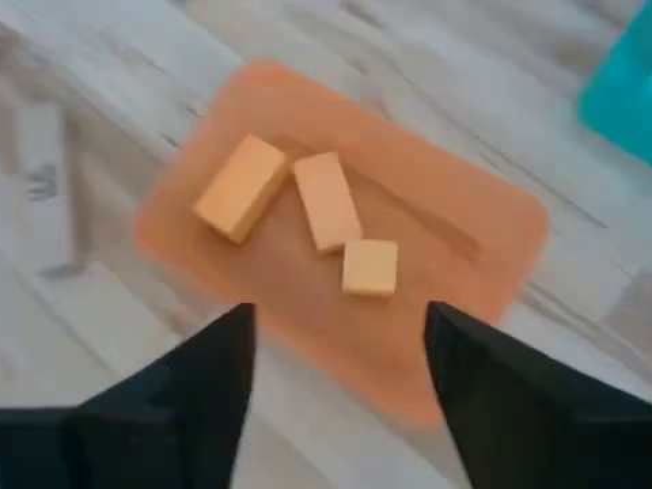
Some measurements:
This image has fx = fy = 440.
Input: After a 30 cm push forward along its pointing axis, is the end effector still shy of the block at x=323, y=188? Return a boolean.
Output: False
